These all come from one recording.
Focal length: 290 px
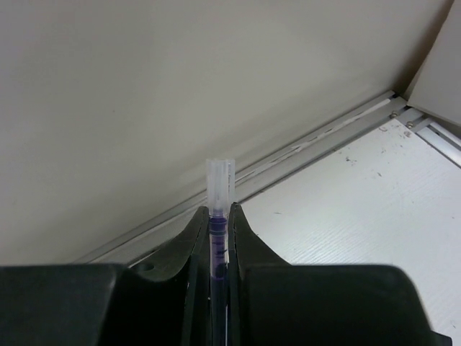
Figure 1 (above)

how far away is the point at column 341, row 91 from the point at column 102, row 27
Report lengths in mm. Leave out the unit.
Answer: 317
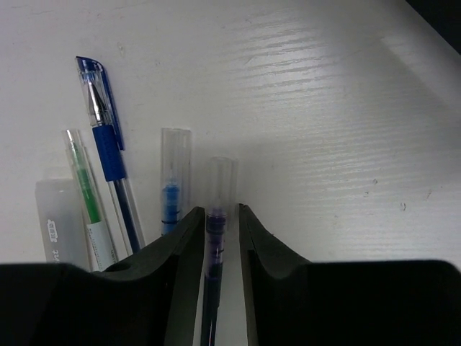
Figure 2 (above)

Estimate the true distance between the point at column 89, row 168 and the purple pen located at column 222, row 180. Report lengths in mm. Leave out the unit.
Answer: 77
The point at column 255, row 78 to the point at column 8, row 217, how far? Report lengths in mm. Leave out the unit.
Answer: 173
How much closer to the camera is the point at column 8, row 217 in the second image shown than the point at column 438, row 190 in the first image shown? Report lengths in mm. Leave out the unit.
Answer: 184
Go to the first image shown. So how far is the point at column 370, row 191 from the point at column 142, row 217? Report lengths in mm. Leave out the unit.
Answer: 301
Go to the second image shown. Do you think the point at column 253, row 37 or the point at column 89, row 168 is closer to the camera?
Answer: point at column 253, row 37
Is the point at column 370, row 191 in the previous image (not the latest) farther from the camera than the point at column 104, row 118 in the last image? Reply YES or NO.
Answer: YES.
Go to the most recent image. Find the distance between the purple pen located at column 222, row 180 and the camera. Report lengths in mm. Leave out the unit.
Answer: 153
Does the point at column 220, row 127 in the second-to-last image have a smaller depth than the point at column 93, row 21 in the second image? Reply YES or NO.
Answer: NO.
